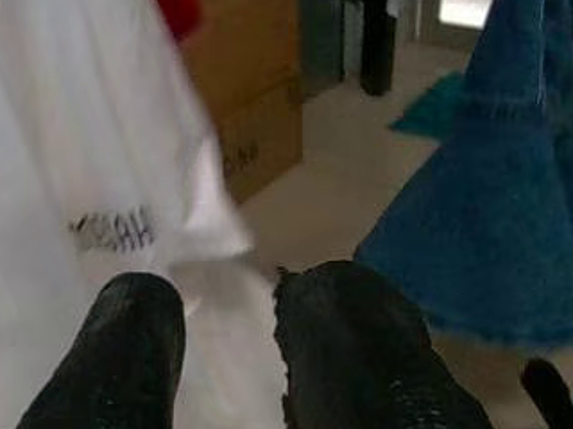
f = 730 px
- Please tell me the depth of point [102, 240] as seen from the camera. Report lengths in cm. Format: JSON
- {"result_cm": 30.0}
- how far away is point [22, 190] from the camera in this shot
Report lengths in cm. Format: JSON
- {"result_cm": 27.7}
- Quick one: depth of point [122, 317] in cm? Format: JSON
- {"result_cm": 8.1}
- Please determine how far apart point [22, 190] and point [122, 317] are. Report lengths in cm. Format: JSON
- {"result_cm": 21.5}
- depth from camera for point [167, 294]
Report lengths in cm. Format: JSON
- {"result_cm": 9.1}
- Can you estimate how far point [102, 240] is from point [167, 294] in cm? Format: JSON
- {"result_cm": 21.9}
- What distance is point [380, 256] from the camera at in cm? Format: JSON
- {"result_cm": 43.8}
- Quick one: point [496, 47] nearer the lens than point [81, 370]? Format: JSON
- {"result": false}
